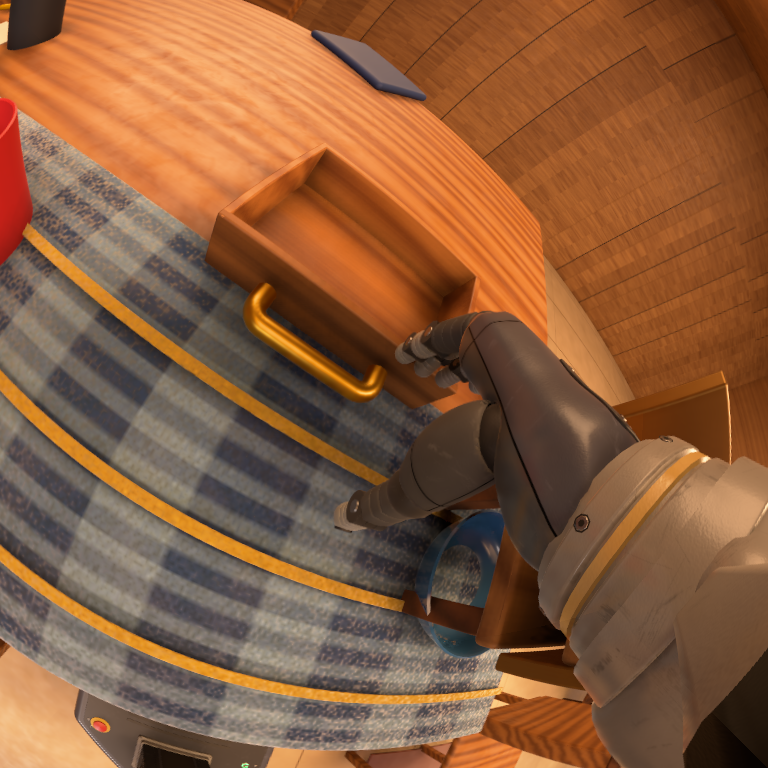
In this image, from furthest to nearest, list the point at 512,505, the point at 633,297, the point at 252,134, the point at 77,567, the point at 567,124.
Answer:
the point at 633,297, the point at 567,124, the point at 252,134, the point at 77,567, the point at 512,505

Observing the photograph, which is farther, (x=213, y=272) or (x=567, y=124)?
(x=567, y=124)

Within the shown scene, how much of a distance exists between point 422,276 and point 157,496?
32.9 centimetres

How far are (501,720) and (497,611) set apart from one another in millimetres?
887

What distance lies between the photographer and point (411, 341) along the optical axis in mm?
199

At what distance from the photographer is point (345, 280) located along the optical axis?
0.292 m

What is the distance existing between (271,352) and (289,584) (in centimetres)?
16.6

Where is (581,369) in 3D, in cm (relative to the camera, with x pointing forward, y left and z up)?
(273.4, -185.8, 13.6)

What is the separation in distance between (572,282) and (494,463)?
393.7 centimetres

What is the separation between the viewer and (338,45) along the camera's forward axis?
486mm

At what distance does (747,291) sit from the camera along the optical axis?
205.1 cm

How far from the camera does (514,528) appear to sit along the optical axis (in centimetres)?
7.7

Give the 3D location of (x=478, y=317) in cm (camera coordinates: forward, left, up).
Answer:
(13.2, -3.9, 2.8)

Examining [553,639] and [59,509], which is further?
[553,639]

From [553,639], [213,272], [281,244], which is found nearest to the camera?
[553,639]

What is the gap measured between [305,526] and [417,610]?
110mm

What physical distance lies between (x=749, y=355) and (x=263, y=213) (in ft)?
18.730

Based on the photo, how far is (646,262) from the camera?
258.5cm

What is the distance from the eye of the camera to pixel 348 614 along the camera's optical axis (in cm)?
20.4

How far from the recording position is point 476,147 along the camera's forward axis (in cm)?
242.6

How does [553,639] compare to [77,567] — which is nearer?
[77,567]

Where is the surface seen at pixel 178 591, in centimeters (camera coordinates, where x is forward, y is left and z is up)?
(14.7, 12.5, -12.7)

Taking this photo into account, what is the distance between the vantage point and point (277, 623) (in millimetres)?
174
